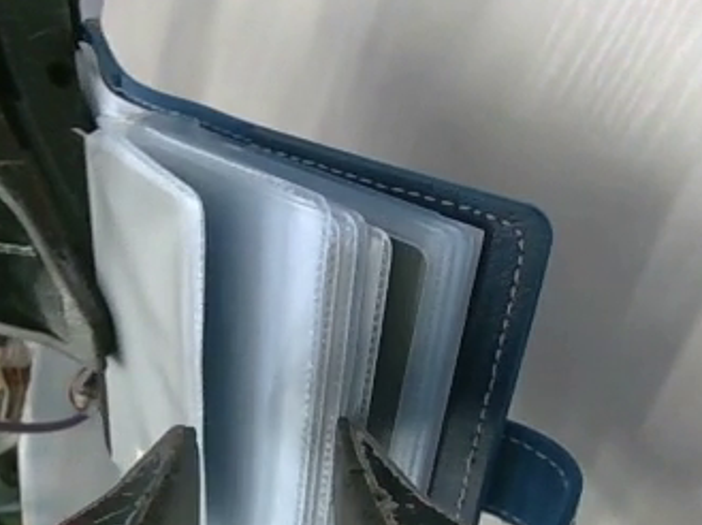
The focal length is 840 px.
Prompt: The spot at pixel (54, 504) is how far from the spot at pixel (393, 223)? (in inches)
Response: about 28.1 inches

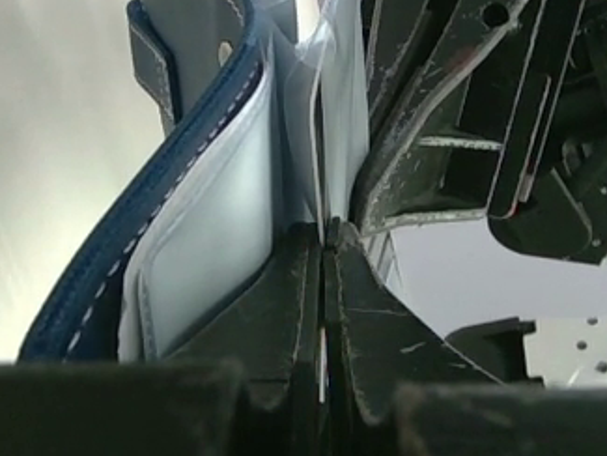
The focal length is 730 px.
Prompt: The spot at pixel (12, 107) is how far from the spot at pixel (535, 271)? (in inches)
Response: about 26.9 inches

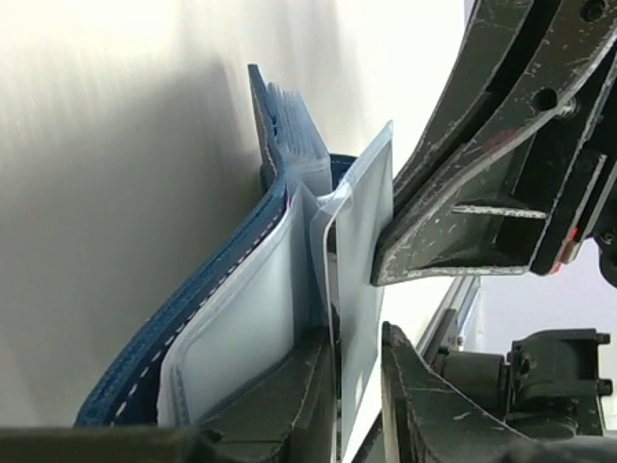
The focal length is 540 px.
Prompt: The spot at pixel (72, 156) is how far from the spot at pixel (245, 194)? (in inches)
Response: about 3.2 inches

